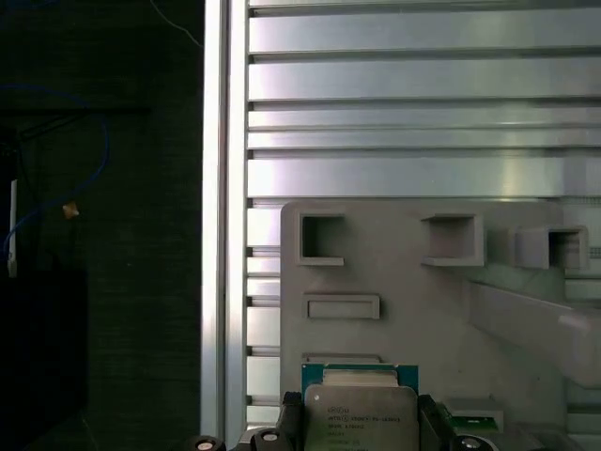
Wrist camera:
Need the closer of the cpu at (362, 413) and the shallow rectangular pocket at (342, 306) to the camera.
the cpu
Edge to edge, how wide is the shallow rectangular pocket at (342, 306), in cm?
~1.8 cm
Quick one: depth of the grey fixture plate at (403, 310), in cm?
~28.5 cm
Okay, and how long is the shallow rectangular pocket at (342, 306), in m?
~0.056 m
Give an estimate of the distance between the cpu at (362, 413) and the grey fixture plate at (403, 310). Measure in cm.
~17.9 cm
